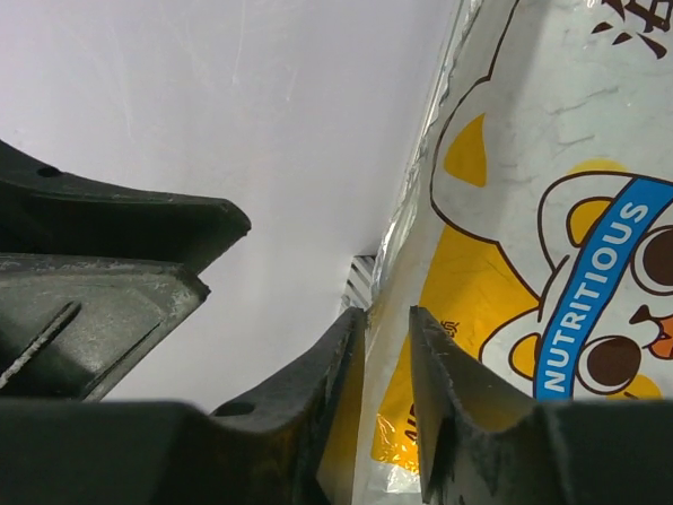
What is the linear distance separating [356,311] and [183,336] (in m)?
0.617

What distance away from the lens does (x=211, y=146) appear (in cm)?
58.1

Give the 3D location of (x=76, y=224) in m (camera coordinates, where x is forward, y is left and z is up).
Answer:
(0.178, 0.089, 0.010)

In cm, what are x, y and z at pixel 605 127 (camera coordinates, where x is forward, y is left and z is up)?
(15.5, -9.1, 4.2)

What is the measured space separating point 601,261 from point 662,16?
0.277 feet

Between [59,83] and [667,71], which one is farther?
[59,83]

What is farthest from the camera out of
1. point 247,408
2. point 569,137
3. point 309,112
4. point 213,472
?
point 309,112

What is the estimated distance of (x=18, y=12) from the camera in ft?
1.488

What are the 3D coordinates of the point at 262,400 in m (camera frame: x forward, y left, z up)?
(0.080, 0.012, -0.024)

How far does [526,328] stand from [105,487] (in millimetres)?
182

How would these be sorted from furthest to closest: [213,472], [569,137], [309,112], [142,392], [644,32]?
1. [142,392]
2. [309,112]
3. [569,137]
4. [644,32]
5. [213,472]

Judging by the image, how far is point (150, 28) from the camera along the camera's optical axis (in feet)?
1.630

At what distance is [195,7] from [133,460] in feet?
1.797

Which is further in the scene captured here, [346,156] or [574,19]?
[346,156]

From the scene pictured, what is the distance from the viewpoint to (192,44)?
51.8 cm

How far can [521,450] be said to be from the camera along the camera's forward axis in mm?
39

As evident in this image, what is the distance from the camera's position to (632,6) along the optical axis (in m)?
0.136

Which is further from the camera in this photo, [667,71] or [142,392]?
[142,392]

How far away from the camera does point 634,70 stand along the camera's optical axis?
144 mm

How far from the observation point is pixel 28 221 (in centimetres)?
18.2

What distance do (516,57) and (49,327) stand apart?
161mm

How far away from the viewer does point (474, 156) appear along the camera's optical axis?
6.54 inches

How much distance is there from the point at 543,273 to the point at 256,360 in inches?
26.09
